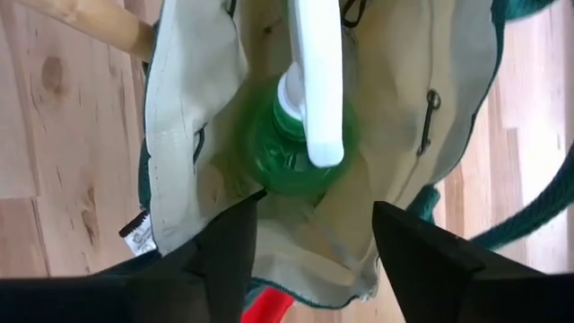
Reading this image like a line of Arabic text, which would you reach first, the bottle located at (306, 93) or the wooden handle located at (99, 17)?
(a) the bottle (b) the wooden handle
a
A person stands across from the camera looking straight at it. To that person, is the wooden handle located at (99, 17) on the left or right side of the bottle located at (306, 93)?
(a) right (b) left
a
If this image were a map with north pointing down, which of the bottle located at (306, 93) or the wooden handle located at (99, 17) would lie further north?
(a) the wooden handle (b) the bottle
b
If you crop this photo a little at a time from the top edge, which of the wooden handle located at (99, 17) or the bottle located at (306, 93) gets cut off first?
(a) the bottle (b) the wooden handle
b
